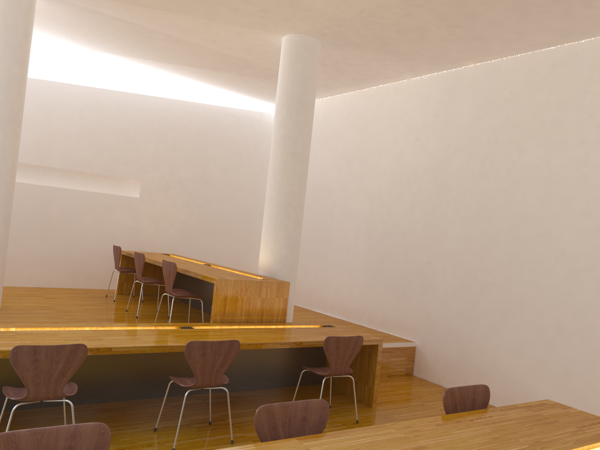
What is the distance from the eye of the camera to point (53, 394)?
2882 mm

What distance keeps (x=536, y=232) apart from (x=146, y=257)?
4.31 metres

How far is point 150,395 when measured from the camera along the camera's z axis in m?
4.18

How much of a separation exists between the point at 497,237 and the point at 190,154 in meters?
4.92

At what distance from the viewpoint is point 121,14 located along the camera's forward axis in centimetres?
561

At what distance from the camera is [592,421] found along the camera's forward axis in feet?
9.08

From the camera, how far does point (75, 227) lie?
287 inches

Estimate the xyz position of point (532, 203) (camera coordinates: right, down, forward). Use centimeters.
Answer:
(218, -20, 488)

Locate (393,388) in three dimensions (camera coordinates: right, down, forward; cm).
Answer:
(94, 165, 525)

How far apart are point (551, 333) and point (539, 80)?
2354 millimetres

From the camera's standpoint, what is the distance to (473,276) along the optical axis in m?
5.34

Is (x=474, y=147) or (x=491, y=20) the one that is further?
(x=474, y=147)

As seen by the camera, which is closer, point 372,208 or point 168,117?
point 372,208

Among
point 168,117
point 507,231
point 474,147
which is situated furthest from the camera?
point 168,117

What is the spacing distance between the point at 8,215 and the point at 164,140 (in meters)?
3.07

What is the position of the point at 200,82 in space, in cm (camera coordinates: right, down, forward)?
(-152, -217, 792)

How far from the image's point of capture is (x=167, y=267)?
4.93m

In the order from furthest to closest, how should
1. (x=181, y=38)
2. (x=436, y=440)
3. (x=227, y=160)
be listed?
(x=227, y=160) > (x=181, y=38) > (x=436, y=440)

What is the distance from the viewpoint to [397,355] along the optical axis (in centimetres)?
573

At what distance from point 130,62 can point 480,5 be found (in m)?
4.88

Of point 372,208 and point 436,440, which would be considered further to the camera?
point 372,208

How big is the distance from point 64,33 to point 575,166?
590 centimetres

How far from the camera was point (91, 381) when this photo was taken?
12.9 ft
